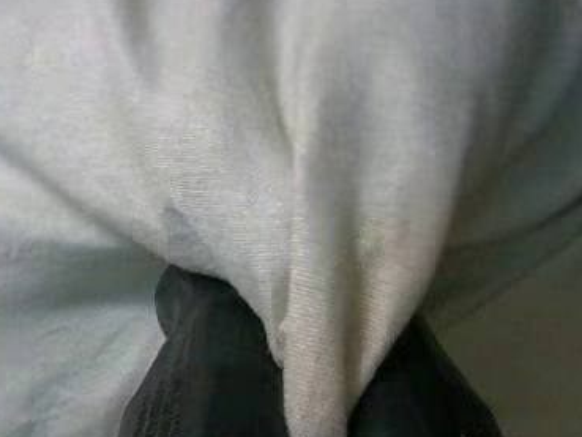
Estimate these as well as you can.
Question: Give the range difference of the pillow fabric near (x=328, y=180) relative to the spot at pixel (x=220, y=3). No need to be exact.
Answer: About -0.02 metres.

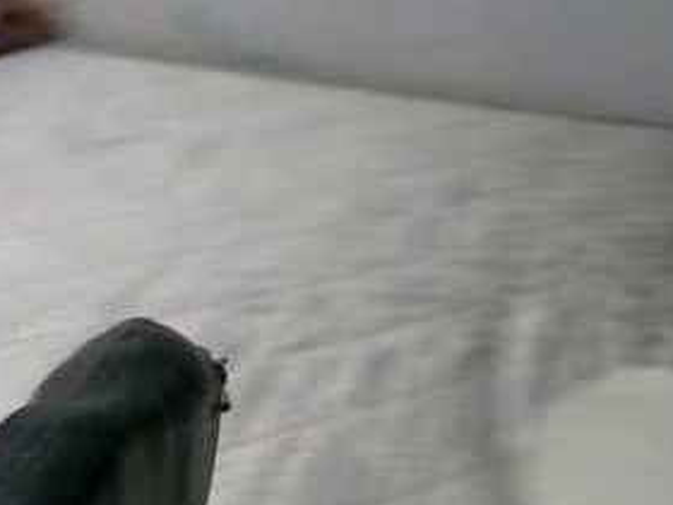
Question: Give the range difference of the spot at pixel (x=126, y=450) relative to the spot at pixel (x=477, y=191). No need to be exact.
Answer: About -0.97 metres.

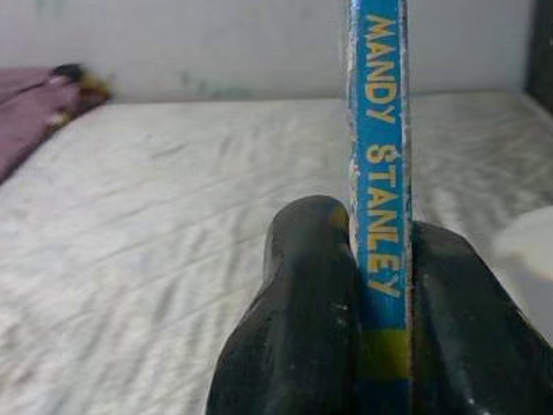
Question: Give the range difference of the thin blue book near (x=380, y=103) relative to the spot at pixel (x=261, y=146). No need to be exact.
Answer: About -1.04 metres.

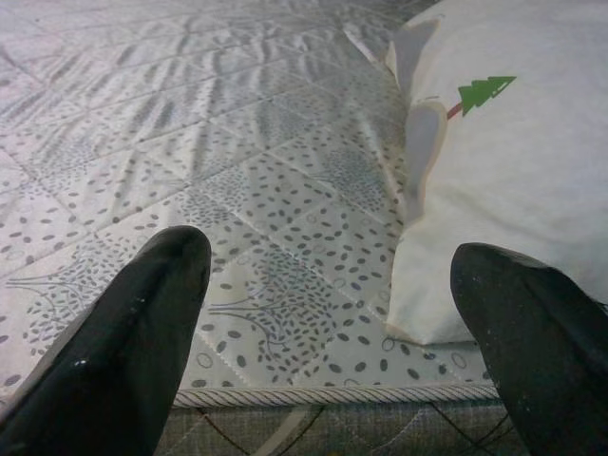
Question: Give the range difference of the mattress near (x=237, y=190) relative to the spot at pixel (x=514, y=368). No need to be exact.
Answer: About 0.30 metres.

